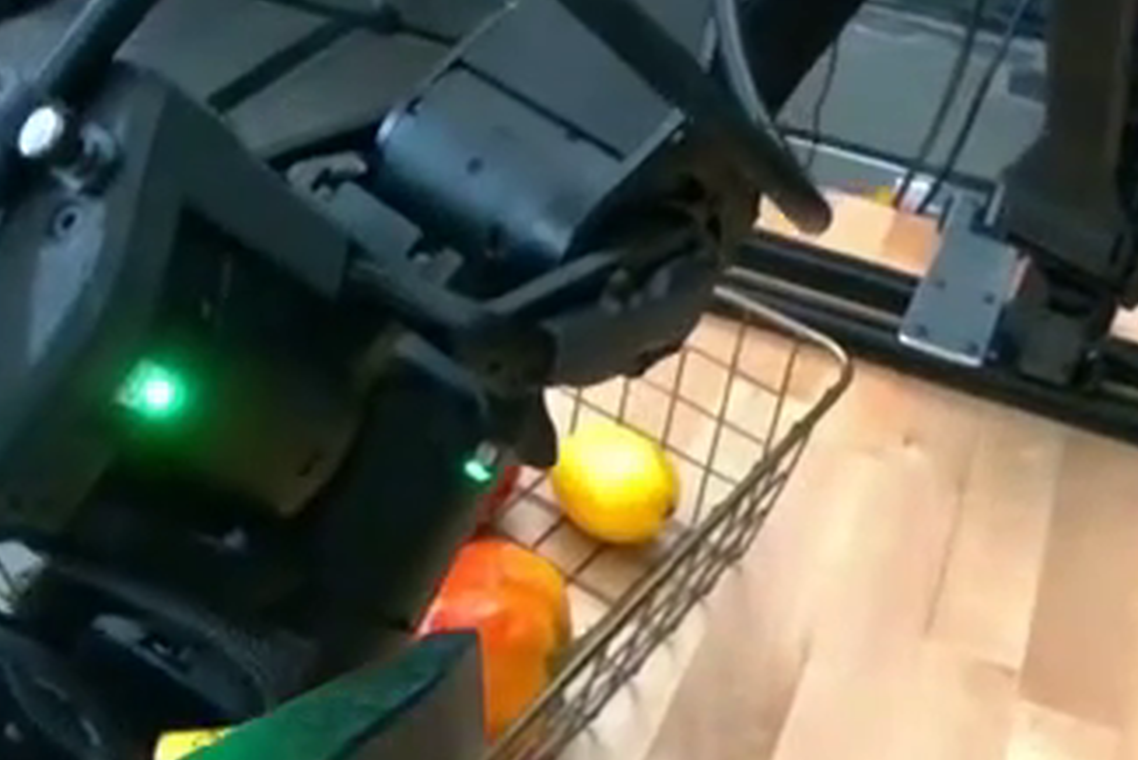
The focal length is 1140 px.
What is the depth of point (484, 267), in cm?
23.5
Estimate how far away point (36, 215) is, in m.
0.169
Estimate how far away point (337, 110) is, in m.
2.638
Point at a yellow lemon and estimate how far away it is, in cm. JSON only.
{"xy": [614, 481], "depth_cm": 50.8}
